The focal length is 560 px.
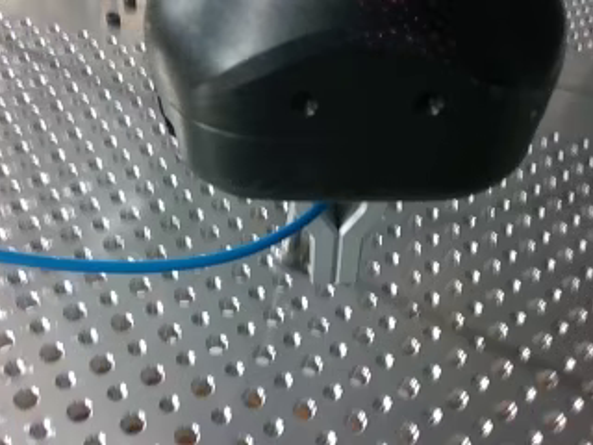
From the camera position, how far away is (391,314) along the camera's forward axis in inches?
9.77

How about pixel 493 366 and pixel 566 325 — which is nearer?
pixel 493 366

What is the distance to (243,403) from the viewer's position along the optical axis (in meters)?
0.210

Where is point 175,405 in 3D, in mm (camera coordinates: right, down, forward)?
(-45, 68, 206)

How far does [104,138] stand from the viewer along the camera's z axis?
1.019 ft

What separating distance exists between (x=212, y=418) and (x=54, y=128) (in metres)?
0.191

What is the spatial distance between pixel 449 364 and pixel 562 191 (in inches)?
6.02

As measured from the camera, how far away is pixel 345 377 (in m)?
0.223

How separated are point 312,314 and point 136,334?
0.242 ft

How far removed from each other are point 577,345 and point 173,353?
0.176 m

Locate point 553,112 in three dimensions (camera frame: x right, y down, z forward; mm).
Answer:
(178, -77, 397)

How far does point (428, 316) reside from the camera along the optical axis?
0.821 ft

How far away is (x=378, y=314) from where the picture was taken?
24.7 centimetres

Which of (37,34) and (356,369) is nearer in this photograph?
(356,369)

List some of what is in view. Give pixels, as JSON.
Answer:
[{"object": "blue cable", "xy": [78, 262]}]

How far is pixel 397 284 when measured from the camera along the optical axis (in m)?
0.261

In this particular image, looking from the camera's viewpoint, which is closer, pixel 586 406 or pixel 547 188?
pixel 586 406

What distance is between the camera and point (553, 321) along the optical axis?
0.847 feet
